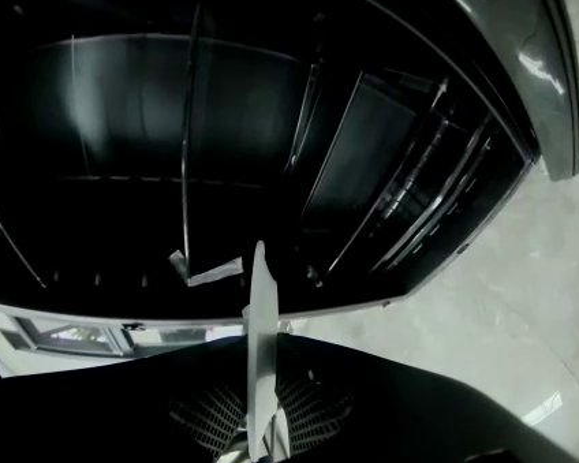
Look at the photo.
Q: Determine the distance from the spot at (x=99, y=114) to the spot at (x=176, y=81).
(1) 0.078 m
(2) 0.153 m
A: 2
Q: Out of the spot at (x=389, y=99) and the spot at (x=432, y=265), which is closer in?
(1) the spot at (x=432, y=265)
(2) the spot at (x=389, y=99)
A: 2
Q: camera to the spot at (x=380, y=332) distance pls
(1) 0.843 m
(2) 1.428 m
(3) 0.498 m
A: 3
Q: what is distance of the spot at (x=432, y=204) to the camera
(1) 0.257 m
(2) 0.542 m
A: 1
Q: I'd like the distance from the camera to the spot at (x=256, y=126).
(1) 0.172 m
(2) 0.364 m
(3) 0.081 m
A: 2
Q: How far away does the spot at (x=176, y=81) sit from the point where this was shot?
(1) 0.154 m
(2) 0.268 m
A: 2
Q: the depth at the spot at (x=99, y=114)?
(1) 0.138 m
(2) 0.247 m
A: 2
